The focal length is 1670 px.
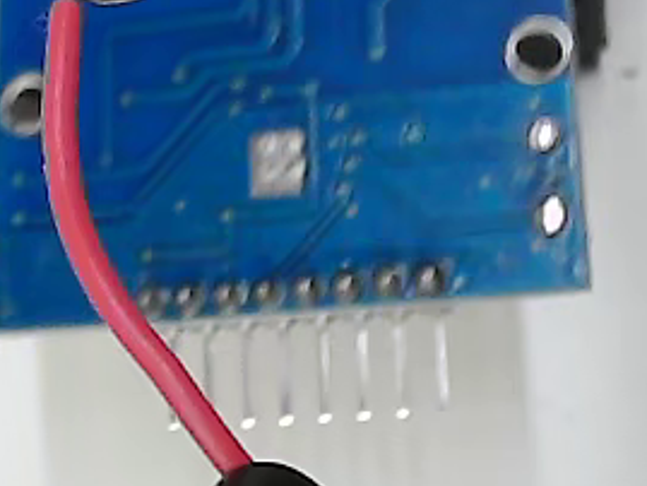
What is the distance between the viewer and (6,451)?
0.308 meters

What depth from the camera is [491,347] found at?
293 millimetres

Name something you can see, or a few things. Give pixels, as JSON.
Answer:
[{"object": "red wire", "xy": [85, 244]}]

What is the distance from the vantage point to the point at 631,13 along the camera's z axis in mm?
300

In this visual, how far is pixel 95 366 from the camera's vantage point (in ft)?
1.009

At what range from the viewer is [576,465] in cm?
28.5

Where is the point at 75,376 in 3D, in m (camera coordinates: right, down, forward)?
(-0.047, 0.025, 0.308)

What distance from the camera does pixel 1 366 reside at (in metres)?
0.312

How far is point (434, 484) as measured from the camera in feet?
0.952

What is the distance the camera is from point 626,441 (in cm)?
28.4
